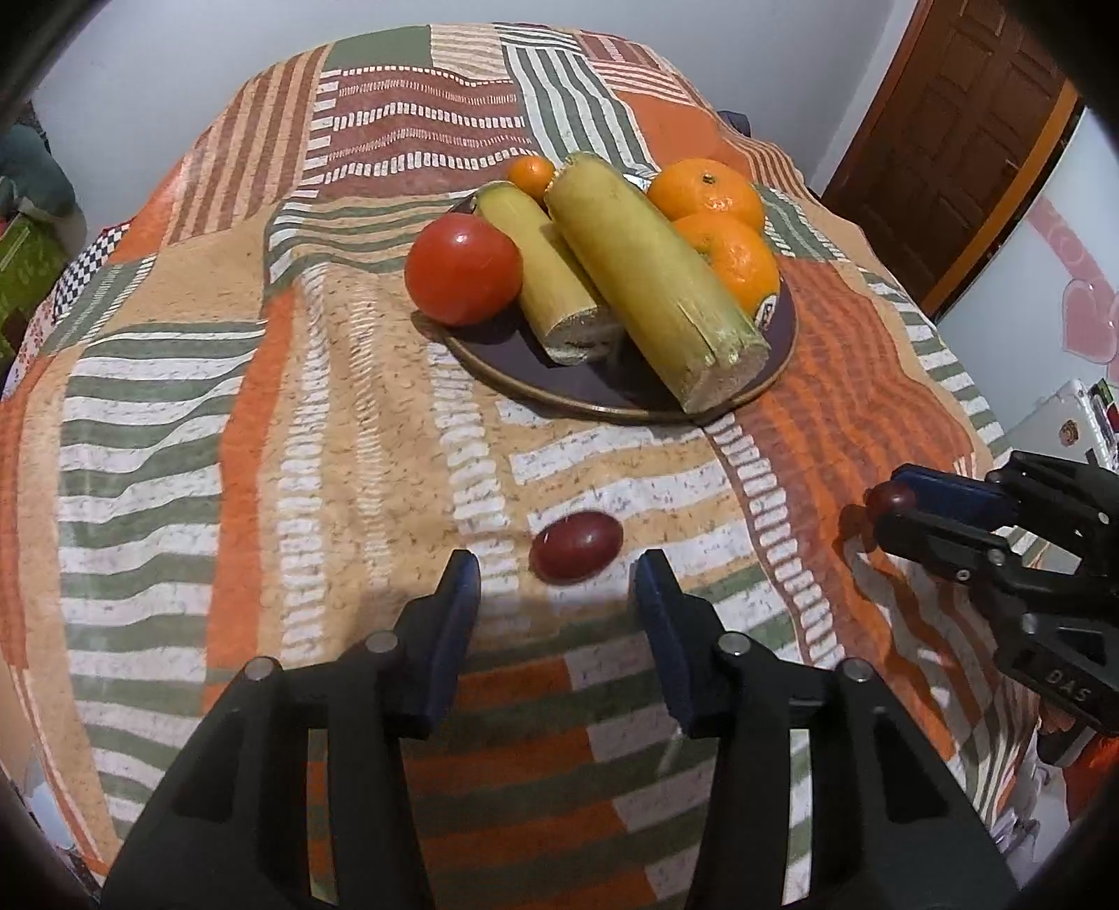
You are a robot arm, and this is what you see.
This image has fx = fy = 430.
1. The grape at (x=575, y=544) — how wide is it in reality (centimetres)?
roughly 2.0 centimetres
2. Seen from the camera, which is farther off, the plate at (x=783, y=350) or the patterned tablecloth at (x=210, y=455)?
the plate
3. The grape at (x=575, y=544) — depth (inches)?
roughly 4.8 inches
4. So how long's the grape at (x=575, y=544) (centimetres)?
roughly 3.0 centimetres
